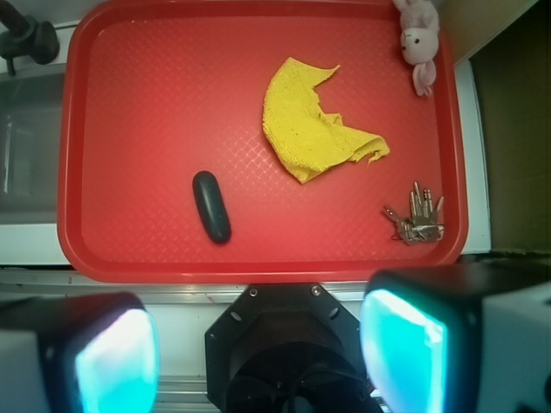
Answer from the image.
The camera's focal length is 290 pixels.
[request] Tell me the distance from the camera to the surface at column 201, row 76. I need it in m. Reply in plain English.
[reply] I'd say 0.290 meters.
[request] Depth to the surface at column 299, row 28, please. I need it in m. Reply in plain English.
[reply] Roughly 0.301 meters from the viewpoint.
[request] Give a pixel on the pink plush toy, and its distance along the optical axis in m.
[reply] column 419, row 41, 0.278 meters
[request] please estimate depth for the yellow cloth
I need it in m. Reply in plain English.
[reply] Maybe 0.272 meters.
[request] Where in the image do you see the silver keys, and how far from the camera (in m)?
[reply] column 417, row 219, 0.288 meters
